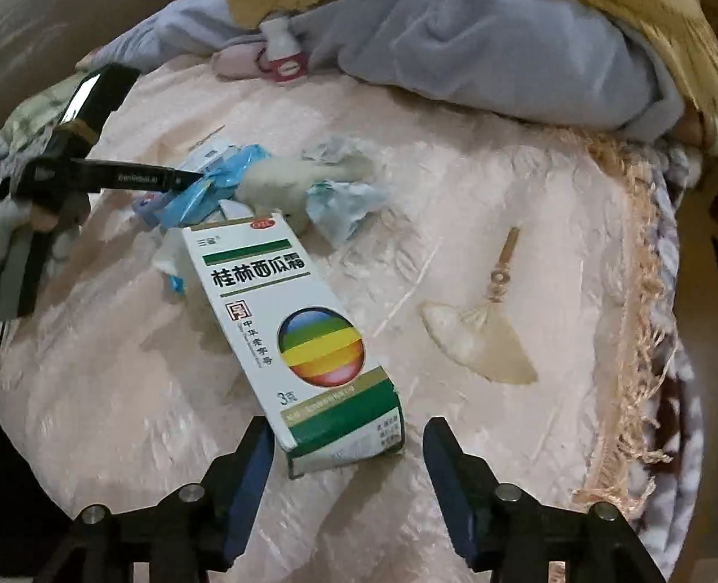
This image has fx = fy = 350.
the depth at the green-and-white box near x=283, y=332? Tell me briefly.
From where the picture was taken, the green-and-white box near x=283, y=332 is about 5.2 in away.
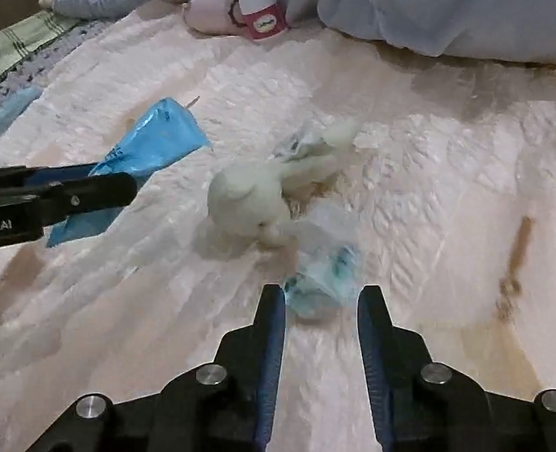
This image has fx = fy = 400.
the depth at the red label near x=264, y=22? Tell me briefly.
From where the picture was taken, the red label near x=264, y=22 is about 17.8 in away.
